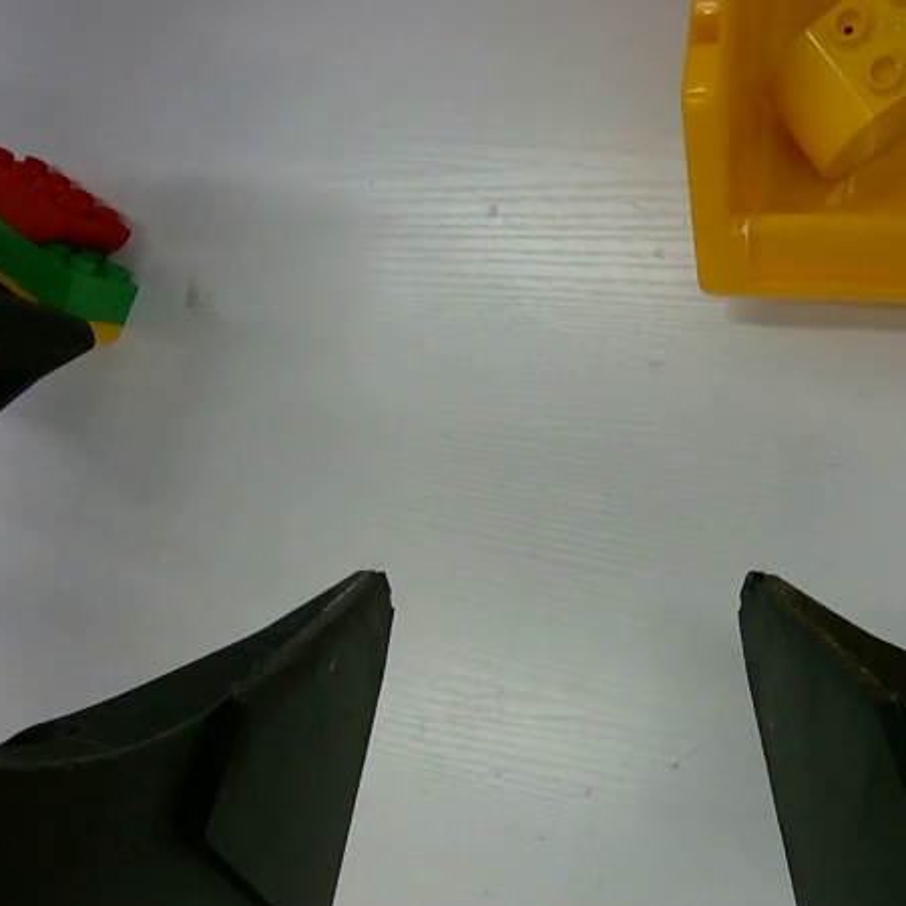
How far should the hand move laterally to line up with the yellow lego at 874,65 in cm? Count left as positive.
-8.2
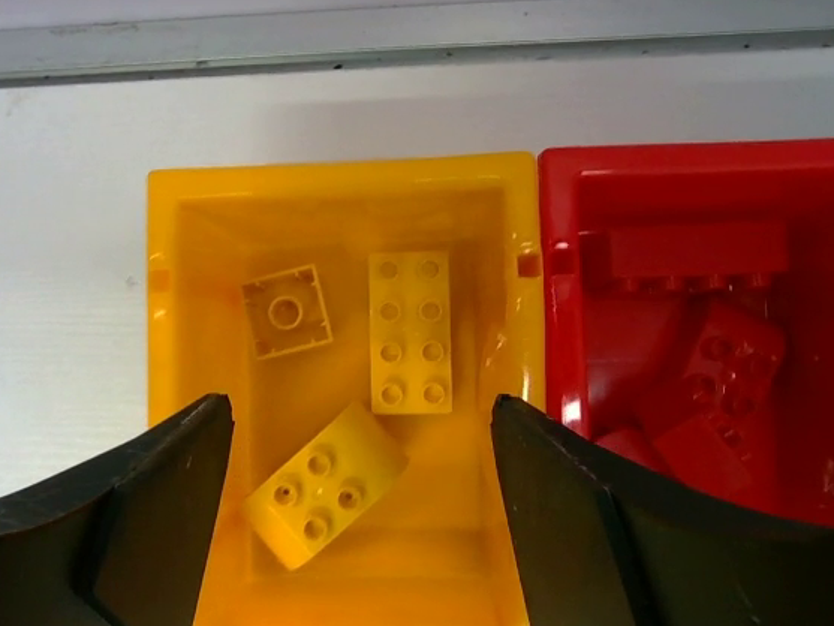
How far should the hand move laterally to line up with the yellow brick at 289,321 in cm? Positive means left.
+2.8
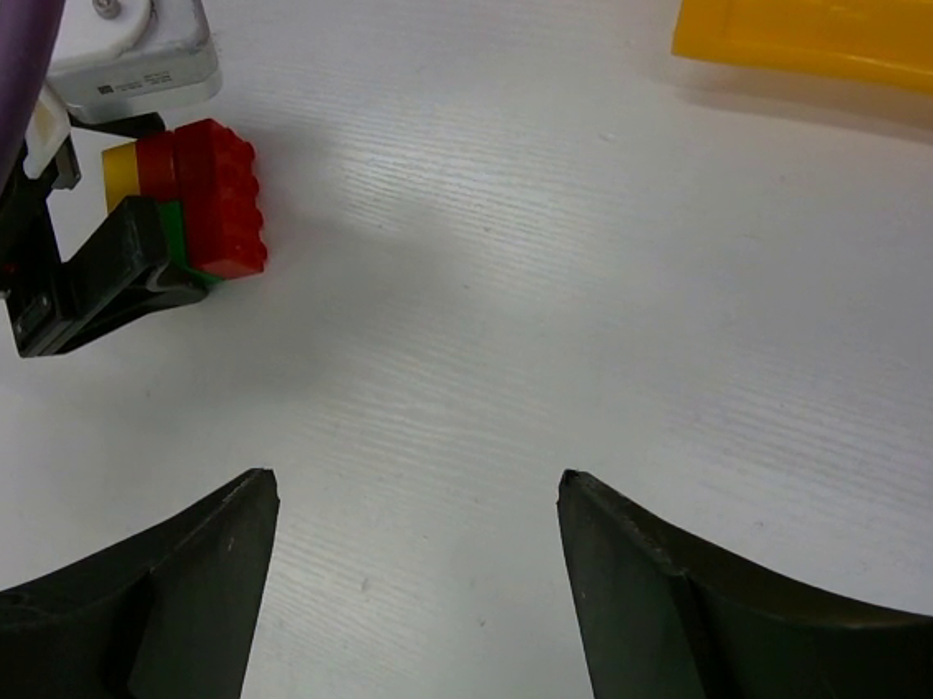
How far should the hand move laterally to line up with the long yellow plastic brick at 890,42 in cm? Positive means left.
-14.9
